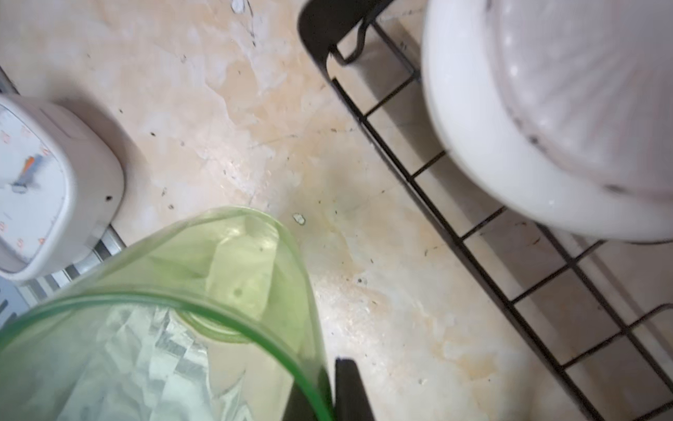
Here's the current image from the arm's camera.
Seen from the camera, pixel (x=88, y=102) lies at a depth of 8.8 in.
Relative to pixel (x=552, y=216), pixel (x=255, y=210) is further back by 5.0 in.
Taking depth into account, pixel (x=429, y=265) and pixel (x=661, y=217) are 4.9 in apart.
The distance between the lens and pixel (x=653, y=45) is 2.9 in.
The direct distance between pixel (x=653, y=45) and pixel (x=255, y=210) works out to 7.2 in.
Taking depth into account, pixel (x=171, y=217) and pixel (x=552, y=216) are 8.3 in apart.
